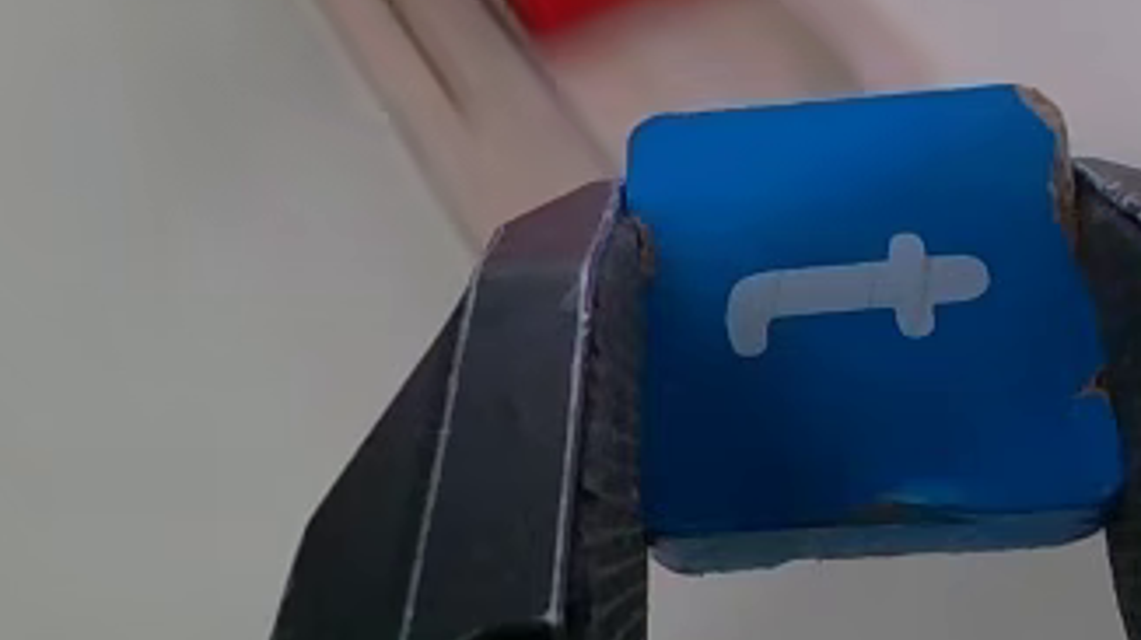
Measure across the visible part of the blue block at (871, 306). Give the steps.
Actual size ≈ 3.2 cm
Edges: (856, 99), (890, 549)
Size in pixels = √((890 - 856)² + (549 - 99)²) = 451 px
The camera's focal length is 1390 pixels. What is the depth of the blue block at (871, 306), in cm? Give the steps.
Depth = focal length × actual size / size in pixels = 1390 × 3.2 / 451 = 9.9 cm
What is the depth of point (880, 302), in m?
0.092
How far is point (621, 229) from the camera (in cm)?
9.4
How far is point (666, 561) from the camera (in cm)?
9.0
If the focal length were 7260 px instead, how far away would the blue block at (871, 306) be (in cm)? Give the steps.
Depth = focal length × actual size / size in pixels = 7260 × 3.2 / 451 = 51.5 cm
